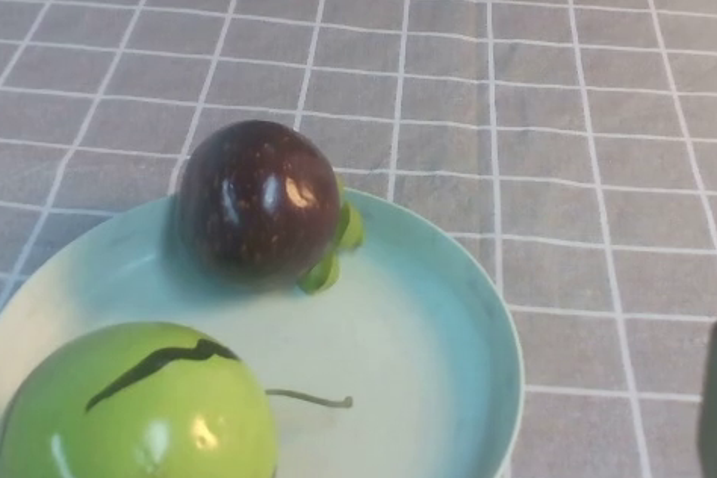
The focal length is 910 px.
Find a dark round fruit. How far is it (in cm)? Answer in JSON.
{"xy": [256, 203], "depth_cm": 33.3}
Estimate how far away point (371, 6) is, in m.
0.546
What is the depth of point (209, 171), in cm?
34.0
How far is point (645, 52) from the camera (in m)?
0.536
